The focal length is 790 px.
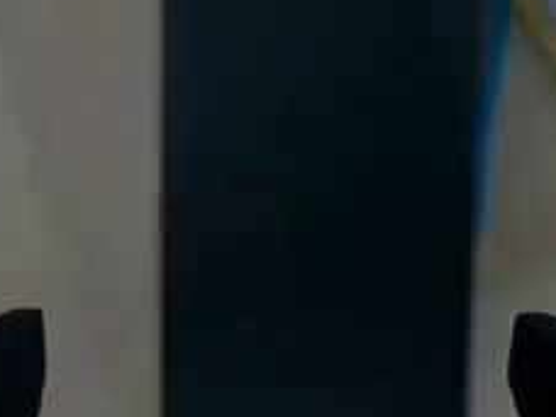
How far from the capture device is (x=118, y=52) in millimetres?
186

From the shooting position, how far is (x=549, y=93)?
0.171 metres

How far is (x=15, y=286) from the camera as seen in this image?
192mm

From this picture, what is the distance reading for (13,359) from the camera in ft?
0.297

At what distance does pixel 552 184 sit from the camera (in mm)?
171

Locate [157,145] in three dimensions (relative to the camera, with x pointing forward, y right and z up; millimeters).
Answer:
(183, -28, 15)

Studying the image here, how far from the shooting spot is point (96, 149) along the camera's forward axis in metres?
0.187

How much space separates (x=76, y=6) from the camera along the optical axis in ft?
0.615

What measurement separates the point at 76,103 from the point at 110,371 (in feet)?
0.214

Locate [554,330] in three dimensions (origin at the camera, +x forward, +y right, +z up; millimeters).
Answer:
(101, 34, -15)

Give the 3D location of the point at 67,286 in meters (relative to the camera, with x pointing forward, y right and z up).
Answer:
(0.189, -0.052, -0.019)

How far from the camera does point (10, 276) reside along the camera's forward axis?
7.55 inches

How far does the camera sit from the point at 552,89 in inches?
6.73
